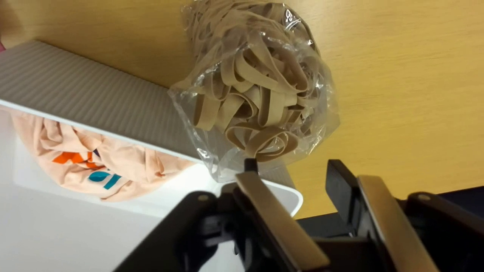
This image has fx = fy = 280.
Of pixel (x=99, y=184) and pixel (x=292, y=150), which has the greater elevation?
pixel (x=292, y=150)
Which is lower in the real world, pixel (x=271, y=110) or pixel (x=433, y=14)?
pixel (x=433, y=14)
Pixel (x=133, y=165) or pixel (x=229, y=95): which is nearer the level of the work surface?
pixel (x=133, y=165)
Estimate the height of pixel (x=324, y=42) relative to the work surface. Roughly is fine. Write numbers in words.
zero centimetres
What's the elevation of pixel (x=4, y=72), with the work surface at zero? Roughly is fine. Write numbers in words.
eleven centimetres
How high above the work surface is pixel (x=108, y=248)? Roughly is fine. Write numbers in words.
nine centimetres
